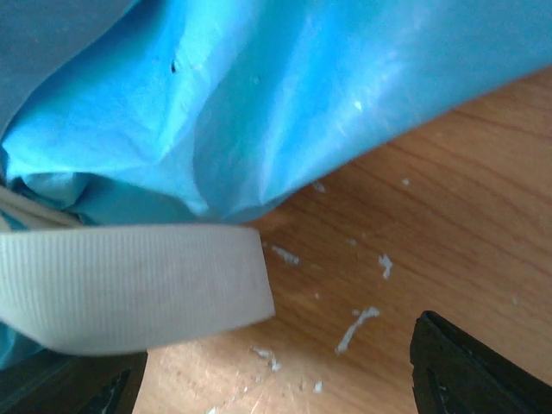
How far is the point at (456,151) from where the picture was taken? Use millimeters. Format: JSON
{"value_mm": 114}

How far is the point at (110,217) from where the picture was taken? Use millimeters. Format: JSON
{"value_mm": 82}

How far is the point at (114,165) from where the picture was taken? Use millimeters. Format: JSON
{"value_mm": 64}

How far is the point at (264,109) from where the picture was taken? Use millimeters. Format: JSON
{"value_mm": 72}

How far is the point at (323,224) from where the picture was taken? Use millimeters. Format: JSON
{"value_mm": 119}

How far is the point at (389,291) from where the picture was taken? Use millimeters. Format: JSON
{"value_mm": 115}

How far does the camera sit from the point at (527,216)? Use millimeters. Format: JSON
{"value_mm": 110}

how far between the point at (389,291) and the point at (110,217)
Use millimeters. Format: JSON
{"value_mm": 90}

